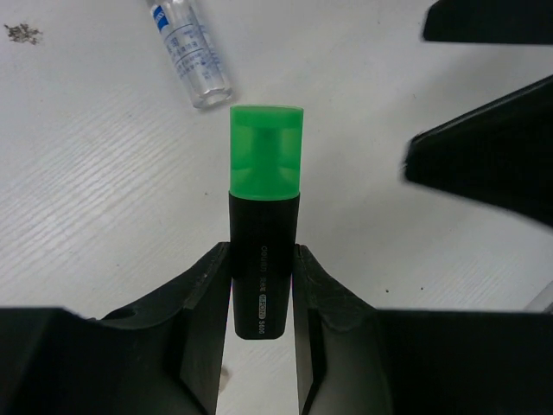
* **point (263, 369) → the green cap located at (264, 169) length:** 21.3 cm
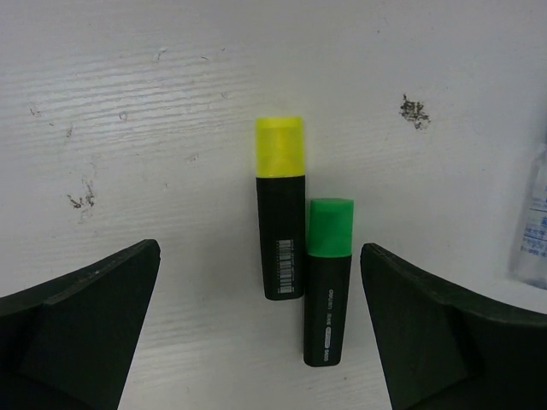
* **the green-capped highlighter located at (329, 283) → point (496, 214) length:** 12.5 cm
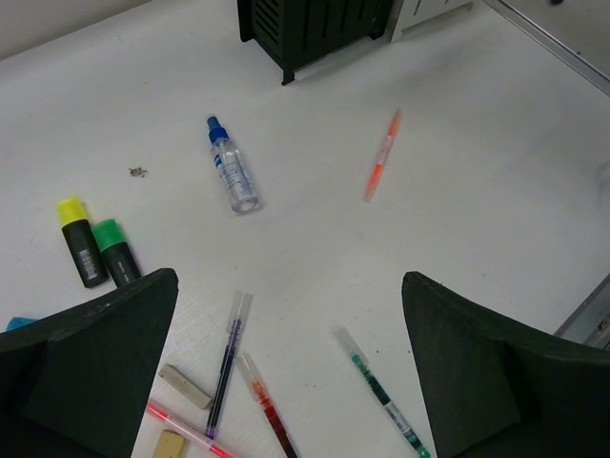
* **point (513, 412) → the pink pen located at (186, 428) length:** 32.7 cm
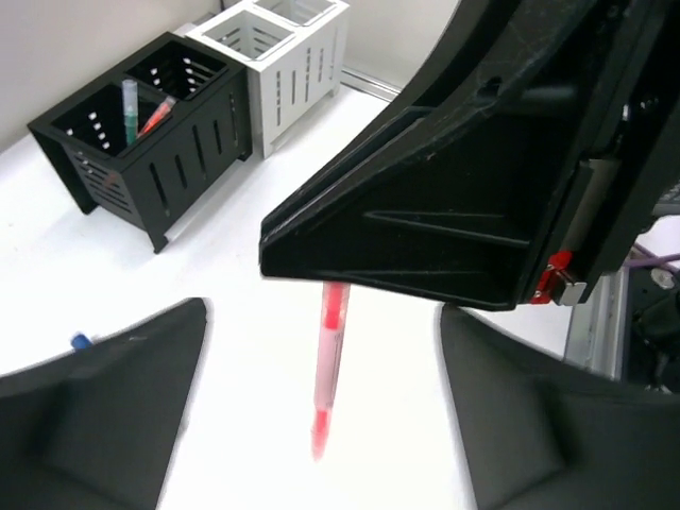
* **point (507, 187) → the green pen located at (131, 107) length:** 37.4 cm
